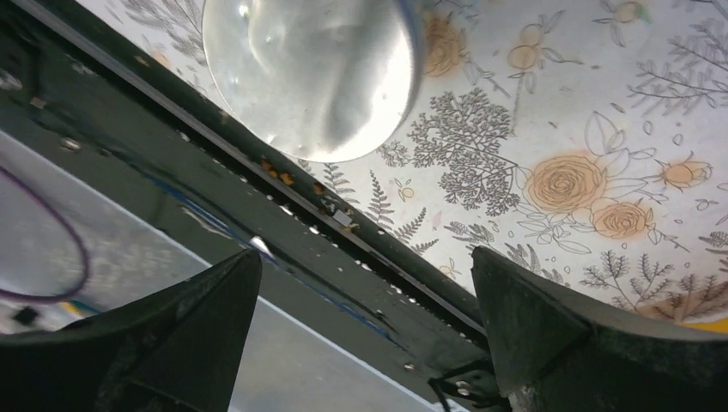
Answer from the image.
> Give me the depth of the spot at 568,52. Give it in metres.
About 0.168 m
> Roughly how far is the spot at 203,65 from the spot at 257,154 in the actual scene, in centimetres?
About 7.3 cm
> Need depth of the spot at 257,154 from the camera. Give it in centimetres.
About 27.7 cm
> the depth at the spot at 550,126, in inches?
About 7.5 in
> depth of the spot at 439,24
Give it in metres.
About 0.175 m
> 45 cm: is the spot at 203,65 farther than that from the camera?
No
